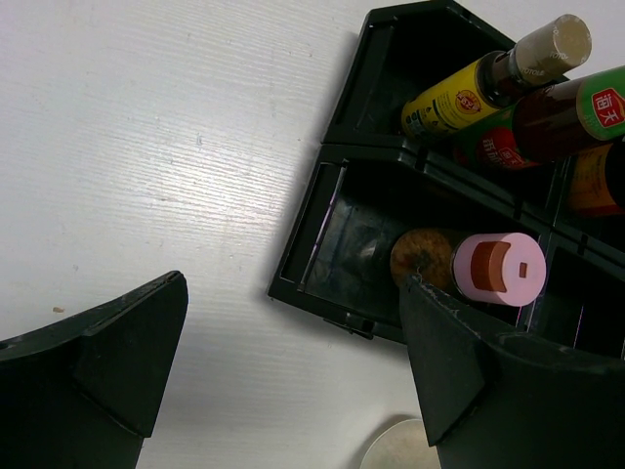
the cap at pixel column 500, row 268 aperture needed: 2 in
